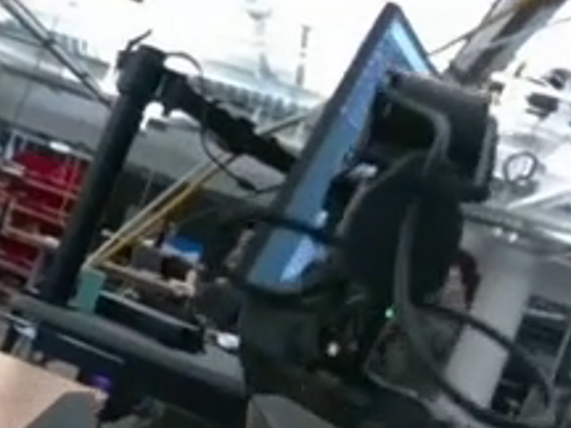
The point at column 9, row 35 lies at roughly 4.853 m from the camera.
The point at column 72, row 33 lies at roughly 4.832 m from the camera.
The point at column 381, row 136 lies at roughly 0.486 m from the camera.
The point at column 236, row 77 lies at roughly 4.849 m from the camera.
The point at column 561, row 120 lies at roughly 4.895 m from the camera.
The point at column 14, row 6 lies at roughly 4.708 m from the camera.
